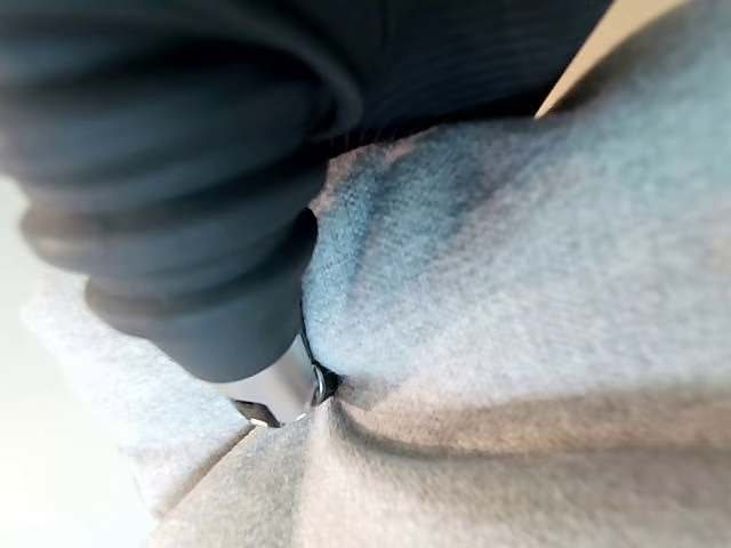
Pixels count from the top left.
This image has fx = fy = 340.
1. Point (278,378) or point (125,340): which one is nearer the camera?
In the comparison between point (278,378) and point (125,340), the closer to the camera is point (278,378).
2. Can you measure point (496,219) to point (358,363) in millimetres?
Point (358,363) lies at a distance from point (496,219) of about 46 mm.
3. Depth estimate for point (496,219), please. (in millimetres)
By my estimate, point (496,219) is 71 mm from the camera.
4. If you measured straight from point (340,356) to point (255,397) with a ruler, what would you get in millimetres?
As the crow flies, point (340,356) to point (255,397) is 24 mm.
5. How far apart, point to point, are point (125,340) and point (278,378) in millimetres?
The vector from point (125,340) to point (278,378) has a length of 58 mm.
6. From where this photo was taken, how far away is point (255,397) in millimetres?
Measured from the camera, point (255,397) is 87 mm away.
